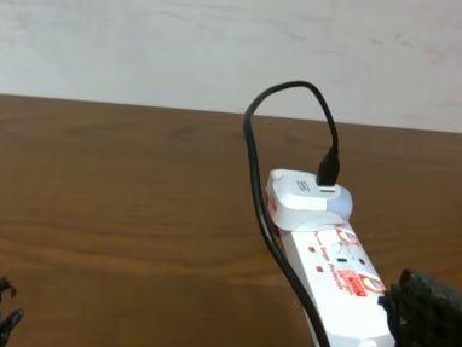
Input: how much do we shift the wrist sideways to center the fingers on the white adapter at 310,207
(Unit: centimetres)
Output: It's 10.5 centimeters right.
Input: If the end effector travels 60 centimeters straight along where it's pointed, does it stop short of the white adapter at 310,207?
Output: nope
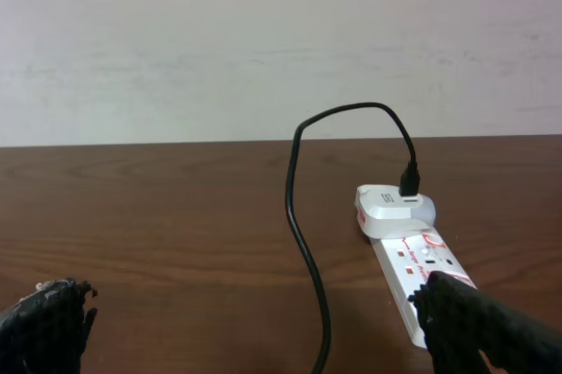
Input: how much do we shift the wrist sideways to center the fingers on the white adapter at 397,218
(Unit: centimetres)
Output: It's 14.6 centimeters right.
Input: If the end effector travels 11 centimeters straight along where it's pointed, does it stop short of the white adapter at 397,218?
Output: yep
